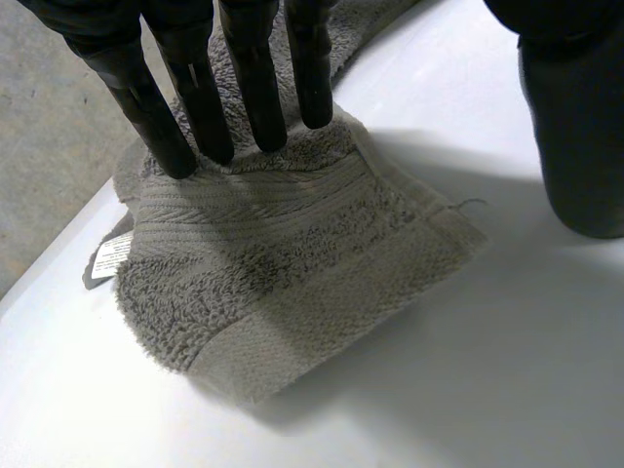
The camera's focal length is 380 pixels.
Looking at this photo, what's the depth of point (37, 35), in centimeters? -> 53.7 cm
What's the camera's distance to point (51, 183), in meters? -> 0.589 m
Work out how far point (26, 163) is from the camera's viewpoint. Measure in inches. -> 22.3 in
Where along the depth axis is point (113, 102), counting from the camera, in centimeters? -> 60.6 cm
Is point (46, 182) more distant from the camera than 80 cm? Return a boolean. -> false
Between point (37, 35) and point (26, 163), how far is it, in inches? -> 7.1 in
